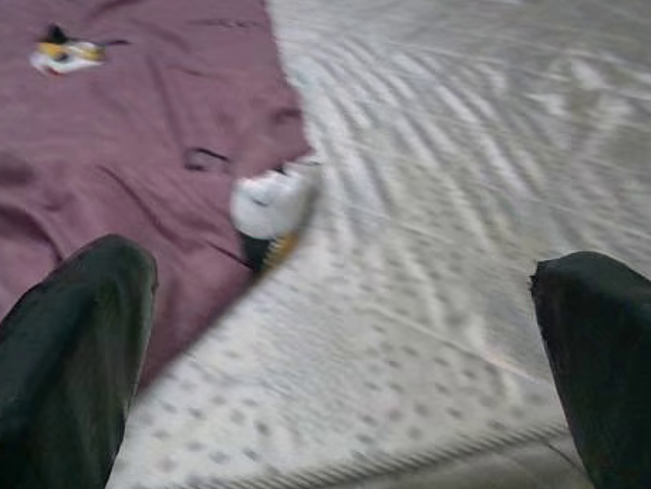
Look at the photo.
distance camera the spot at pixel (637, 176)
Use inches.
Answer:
22.6
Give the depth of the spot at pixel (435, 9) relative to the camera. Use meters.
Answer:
0.967
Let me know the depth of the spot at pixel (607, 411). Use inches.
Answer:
3.2
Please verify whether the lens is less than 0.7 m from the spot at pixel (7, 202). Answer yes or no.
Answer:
yes
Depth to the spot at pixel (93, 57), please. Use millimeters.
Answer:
718
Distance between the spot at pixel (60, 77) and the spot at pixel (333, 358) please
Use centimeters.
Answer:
51.3
